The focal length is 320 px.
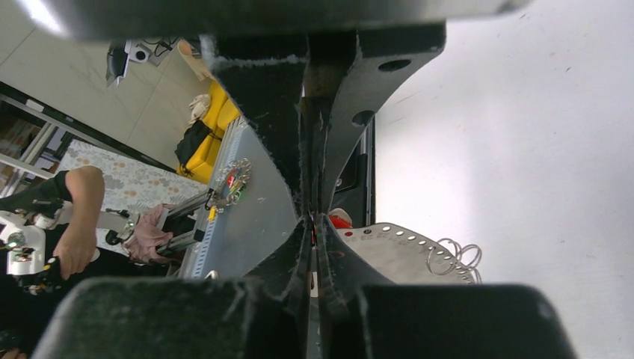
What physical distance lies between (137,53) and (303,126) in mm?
869

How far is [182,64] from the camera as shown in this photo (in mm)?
2840

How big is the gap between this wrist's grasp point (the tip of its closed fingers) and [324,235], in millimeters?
36

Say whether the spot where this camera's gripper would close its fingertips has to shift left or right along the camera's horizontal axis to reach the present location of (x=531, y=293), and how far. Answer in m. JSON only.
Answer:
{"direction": "right", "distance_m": 0.023}

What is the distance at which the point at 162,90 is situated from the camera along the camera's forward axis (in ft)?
8.800

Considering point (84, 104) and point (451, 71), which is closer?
point (451, 71)

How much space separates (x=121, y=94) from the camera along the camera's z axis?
2.451 meters

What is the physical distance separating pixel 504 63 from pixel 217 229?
67.8cm

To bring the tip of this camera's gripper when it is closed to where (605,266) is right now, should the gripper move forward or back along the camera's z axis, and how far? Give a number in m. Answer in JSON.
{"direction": "forward", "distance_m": 0.129}

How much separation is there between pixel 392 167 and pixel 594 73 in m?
0.260

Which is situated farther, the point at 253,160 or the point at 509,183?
the point at 253,160

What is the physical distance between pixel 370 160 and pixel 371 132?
0.198 feet

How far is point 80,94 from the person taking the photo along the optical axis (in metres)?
2.272

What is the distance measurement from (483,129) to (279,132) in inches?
15.52

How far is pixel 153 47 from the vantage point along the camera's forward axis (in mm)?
818

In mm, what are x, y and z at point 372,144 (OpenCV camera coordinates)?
(96, -65, 560)

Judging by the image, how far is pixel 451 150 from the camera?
1.453 feet

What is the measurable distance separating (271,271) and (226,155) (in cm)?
93.6

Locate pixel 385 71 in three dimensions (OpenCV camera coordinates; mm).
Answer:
(18, -29, 85)

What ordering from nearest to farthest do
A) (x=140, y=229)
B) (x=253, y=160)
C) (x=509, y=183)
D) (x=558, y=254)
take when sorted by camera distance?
1. (x=558, y=254)
2. (x=509, y=183)
3. (x=253, y=160)
4. (x=140, y=229)

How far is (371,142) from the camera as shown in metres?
0.564

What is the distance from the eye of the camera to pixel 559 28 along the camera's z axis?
1.363 feet

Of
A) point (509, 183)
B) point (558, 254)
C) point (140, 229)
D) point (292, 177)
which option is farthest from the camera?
point (140, 229)

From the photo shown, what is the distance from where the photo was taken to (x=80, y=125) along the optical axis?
7.432ft

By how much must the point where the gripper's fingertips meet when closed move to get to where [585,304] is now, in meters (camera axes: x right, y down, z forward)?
(0.233, 0.088, 0.127)

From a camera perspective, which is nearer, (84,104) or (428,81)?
(428,81)

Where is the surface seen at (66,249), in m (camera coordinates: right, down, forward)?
(-0.607, 0.162, 0.772)
